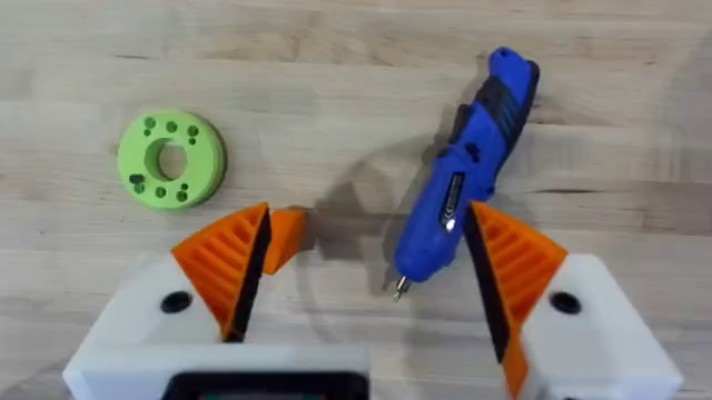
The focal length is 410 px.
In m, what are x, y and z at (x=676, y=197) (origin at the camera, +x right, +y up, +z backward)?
(0.275, -0.003, -0.353)

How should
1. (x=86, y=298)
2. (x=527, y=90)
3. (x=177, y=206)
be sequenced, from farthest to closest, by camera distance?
1. (x=86, y=298)
2. (x=177, y=206)
3. (x=527, y=90)

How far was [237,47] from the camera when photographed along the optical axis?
36.5 centimetres

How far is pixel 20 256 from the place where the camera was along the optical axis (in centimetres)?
37.9

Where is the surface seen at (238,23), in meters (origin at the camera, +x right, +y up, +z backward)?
(-0.110, 0.153, -0.365)

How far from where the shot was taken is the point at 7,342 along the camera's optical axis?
383 mm

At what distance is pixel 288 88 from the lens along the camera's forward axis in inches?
14.35

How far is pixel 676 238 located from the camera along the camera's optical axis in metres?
0.354

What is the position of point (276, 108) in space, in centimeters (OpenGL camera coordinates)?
(-7.6, 7.7, -36.5)

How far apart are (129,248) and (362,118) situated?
24.5cm

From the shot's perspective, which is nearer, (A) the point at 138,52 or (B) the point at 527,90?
(B) the point at 527,90

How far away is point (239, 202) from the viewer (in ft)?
1.211

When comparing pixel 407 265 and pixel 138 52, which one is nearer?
pixel 407 265

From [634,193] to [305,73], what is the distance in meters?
0.308

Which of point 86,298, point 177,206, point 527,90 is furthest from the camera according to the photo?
point 86,298

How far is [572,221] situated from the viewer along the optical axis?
1.173 ft

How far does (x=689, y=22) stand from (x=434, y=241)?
0.292 m

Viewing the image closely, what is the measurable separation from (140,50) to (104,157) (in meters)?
0.103

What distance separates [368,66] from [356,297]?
0.208 m

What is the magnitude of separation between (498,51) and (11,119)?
0.440 meters

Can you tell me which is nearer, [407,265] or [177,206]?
[407,265]

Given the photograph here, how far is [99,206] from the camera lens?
0.375 m

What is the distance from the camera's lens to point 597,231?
1.170 feet
